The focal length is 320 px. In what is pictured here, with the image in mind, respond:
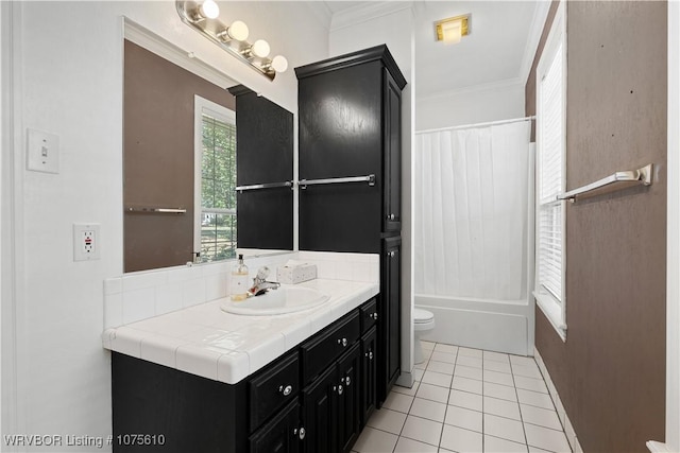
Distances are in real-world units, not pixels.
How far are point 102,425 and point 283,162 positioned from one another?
4.87 ft

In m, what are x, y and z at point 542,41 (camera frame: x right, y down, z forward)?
(1.53, -1.39, 2.38)

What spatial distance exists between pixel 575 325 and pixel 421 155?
206cm

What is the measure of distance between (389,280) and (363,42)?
1.70 m

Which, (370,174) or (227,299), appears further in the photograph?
(370,174)

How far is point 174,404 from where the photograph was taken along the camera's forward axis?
0.92 meters

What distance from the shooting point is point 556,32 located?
6.41ft

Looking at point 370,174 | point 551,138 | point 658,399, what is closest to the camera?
point 658,399

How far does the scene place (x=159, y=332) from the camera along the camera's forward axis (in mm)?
1002

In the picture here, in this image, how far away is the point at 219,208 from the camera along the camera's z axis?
59.1 inches

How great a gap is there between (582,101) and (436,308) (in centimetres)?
218

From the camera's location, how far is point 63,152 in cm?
92

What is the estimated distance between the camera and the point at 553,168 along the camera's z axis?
228 cm

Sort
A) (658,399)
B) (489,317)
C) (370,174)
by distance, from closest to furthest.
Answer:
(658,399)
(370,174)
(489,317)

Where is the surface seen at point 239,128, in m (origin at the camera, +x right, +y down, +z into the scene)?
(-0.51, -0.50, 1.61)

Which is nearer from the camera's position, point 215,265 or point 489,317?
point 215,265

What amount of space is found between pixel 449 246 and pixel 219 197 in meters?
2.36

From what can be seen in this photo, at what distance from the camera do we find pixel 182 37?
1295mm

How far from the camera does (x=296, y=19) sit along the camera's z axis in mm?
2043

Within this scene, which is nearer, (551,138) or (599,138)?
(599,138)

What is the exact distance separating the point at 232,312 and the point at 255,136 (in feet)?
3.21

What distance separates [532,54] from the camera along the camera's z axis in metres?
2.71

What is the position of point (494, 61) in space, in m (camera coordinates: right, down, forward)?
(1.44, -1.55, 2.95)
